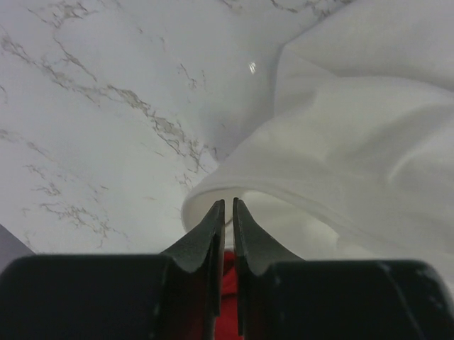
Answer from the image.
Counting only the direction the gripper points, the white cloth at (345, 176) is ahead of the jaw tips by 43 millimeters.
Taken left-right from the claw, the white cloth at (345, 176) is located 84 millimeters to the right.
